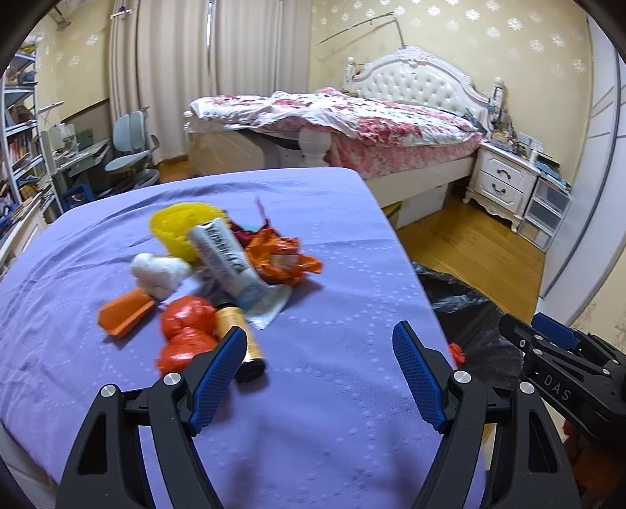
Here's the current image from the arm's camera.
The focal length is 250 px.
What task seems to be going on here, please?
Clearing rubbish off a table
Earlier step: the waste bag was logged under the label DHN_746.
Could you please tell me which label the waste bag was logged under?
DHN_746
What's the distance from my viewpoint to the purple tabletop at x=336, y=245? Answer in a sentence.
The range from the camera to the purple tabletop at x=336, y=245 is 258 millimeters.
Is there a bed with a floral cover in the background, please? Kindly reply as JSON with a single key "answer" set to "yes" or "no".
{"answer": "yes"}
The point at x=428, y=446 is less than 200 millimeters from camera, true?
yes
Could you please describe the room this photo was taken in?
It is a bedroom with a bed, a nightstand and a desk area.
